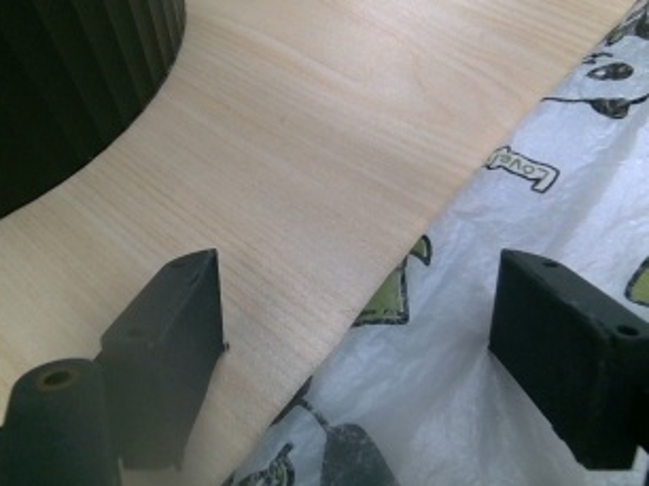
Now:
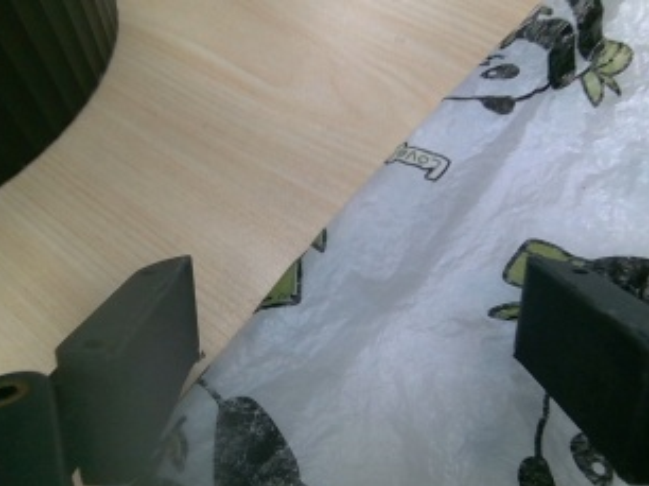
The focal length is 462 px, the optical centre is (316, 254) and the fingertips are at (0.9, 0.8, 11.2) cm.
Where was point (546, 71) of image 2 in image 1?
out of view
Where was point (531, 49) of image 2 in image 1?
[644, 47]
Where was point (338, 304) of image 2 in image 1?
[443, 326]
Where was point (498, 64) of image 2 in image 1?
[606, 63]
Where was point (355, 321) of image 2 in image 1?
[460, 345]
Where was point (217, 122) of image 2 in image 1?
[295, 117]
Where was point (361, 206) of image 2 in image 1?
[461, 216]
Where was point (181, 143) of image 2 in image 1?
[257, 138]
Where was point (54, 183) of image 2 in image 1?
[122, 177]
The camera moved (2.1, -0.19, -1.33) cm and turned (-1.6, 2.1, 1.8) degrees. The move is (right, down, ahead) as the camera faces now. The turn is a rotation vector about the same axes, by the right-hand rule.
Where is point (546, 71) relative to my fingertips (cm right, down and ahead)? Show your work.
In image 1: out of view, so can't triangulate
Depth by eye ≈ 16.2 cm
Right of the camera ≈ 8.2 cm
Down from the camera ≈ -6.5 cm
From the fingertips = (right, down, depth) - fingertips = (8.2, -6.5, 16.2) - (0.9, 0.8, 11.2) = (7.3, -7.3, 5.0) cm
Between the fingers? no
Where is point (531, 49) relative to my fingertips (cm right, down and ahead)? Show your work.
In image 1: (644, 47)
Lens distortion: small
Corrected for the turn = (644, 47) rotated by (1.6, -2.1, -1.8) degrees = (617, 27)
Disparity in x = 617 - 531 = 86 px
Pixels from centre = 617 - 316 = 301 px
Depth = (focal length × move right - pixels from centre × move ahead) / disparity = (462 × 2.1 - 301 × (-1.33)) / 86 = (970.2 - (-400.33)) / 86 = 1370.53 / 86 = 15.9 cm
Right of the camera = (x - centre x) × depth / focal length = (531 - 316) × 15.9 / 462 = 7.4 cm
Down from the camera = (y - centre y) × depth / focal length = (49 - 254) × 15.9 / 462 = -7.1 cm
From the fingertips = (right, down, depth) - fingertips = (7.4, -7.1, 15.9) - (0.9, 0.8, 11.2) = (6.5, -7.9, 4.7) cm
Between the fingers? no
